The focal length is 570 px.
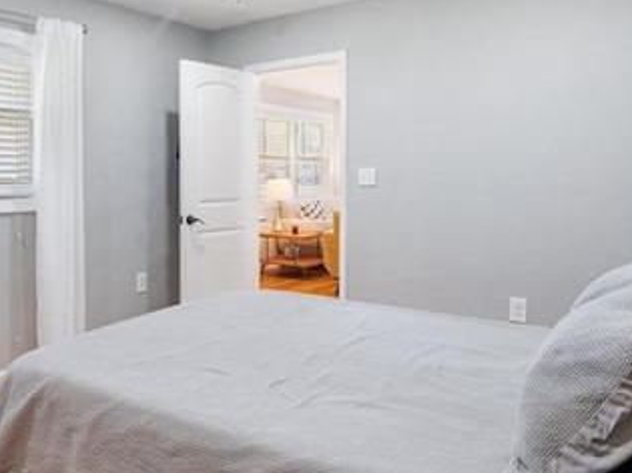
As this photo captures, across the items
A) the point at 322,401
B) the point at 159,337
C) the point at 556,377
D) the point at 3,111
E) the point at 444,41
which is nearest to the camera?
the point at 556,377

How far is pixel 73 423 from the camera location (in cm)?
162

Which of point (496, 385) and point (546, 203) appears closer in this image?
point (496, 385)

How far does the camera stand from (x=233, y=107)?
4.26m

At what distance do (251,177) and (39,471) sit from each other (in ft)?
10.0

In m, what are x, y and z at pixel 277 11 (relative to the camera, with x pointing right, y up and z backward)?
(-0.28, 1.65, -4.05)

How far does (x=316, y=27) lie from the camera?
13.3 ft

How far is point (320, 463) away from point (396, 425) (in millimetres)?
269

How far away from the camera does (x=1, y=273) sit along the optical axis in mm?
3071

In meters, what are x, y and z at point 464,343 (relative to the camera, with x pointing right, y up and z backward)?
(0.50, -0.36, -2.24)

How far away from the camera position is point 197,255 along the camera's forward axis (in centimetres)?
409

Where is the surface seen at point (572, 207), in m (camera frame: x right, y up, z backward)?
(1.34, 0.18, -3.43)

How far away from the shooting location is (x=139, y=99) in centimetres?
388

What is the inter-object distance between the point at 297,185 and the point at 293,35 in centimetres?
393

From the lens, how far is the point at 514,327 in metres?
2.54

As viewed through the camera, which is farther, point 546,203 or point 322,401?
point 546,203

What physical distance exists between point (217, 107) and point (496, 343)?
2.66 metres

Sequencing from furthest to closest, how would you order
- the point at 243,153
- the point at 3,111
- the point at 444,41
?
the point at 243,153 > the point at 444,41 > the point at 3,111

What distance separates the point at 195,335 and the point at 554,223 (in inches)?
87.9

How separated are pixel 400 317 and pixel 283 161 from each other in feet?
17.6

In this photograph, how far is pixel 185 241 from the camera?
4.04m

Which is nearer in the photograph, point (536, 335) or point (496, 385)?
point (496, 385)

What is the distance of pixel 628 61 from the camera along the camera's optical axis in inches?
127
